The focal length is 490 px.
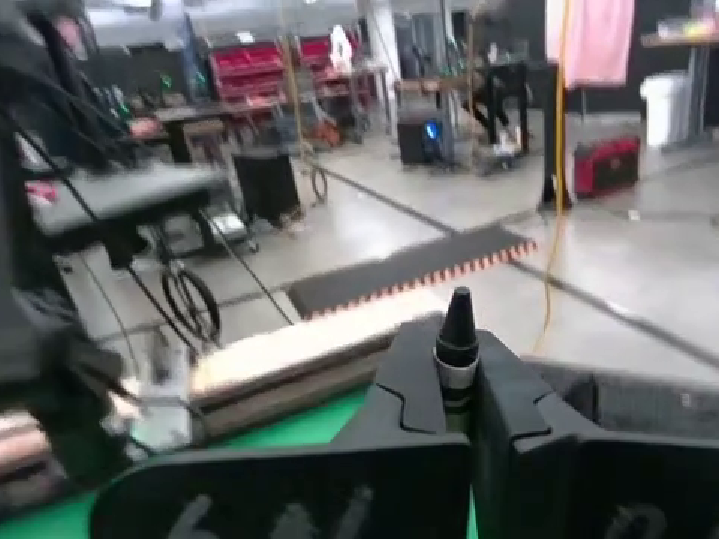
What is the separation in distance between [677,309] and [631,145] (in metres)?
1.749

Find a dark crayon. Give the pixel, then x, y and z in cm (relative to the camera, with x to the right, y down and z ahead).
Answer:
(456, 348), at (1.8, 1.5, 9.0)

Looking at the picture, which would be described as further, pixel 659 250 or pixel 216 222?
pixel 216 222

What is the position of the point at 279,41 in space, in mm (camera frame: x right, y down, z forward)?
(-778, -2256, 4875)

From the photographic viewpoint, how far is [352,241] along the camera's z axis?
3300mm

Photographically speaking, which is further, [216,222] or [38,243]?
[216,222]

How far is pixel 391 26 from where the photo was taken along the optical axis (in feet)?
16.523

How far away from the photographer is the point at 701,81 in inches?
159.69

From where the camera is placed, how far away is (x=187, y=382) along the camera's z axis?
542 mm

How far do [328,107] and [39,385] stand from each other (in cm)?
528.8

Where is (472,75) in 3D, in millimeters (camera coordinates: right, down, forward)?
(1040, -1773, 4349)

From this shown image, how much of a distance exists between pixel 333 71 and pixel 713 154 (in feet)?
12.155

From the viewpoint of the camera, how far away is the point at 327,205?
166.37 inches

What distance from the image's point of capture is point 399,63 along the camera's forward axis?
515.6 cm

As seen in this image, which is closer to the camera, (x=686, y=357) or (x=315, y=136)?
(x=686, y=357)

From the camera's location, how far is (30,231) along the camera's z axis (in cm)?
40.2

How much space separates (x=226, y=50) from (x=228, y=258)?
7.978ft

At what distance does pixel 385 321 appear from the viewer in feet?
1.962
